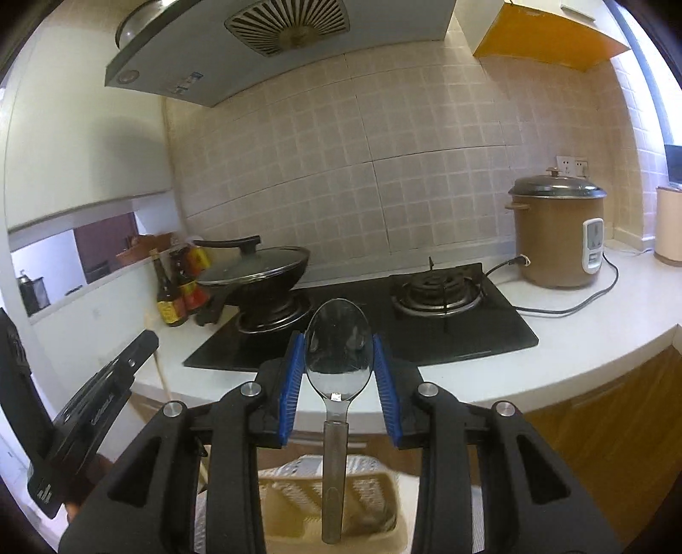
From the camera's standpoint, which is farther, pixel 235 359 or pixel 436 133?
pixel 436 133

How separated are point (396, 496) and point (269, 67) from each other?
1.067m

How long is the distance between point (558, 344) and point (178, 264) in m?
1.086

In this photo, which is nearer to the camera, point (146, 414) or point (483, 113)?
point (146, 414)

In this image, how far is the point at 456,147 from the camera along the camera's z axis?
693mm

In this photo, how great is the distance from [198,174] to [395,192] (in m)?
0.767

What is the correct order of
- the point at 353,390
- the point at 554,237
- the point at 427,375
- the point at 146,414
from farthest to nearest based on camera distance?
the point at 146,414
the point at 554,237
the point at 427,375
the point at 353,390

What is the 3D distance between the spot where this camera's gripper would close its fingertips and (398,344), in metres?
0.345

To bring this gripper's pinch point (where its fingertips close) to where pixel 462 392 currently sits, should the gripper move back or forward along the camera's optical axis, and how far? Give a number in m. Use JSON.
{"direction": "forward", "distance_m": 0.174}

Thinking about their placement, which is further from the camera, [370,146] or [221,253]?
[221,253]

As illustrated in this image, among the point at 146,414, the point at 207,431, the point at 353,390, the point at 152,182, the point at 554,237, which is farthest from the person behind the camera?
the point at 152,182

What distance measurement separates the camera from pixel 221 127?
809 mm

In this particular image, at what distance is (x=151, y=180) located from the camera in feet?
2.609

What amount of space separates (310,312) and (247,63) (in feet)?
2.674

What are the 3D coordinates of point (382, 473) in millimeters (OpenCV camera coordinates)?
(39, 181, 190)

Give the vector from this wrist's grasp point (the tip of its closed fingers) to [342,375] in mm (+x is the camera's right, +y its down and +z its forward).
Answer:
(0, 7, -18)

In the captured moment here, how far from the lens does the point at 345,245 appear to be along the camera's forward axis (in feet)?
2.874

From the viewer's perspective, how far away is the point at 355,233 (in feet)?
2.805

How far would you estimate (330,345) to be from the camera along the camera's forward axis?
4.63 inches

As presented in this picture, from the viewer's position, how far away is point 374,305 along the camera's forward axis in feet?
2.025

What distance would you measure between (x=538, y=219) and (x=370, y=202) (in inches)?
20.05

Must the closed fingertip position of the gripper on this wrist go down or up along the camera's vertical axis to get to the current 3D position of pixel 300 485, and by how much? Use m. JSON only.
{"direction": "down", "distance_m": 0.180}

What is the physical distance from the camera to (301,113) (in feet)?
2.457

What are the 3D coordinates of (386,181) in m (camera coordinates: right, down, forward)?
(0.148, -0.300, 0.778)

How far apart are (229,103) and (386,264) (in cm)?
84.4

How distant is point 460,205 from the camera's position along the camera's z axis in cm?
75.3

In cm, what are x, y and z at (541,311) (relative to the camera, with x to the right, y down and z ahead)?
(39.3, 6.7, 39.8)
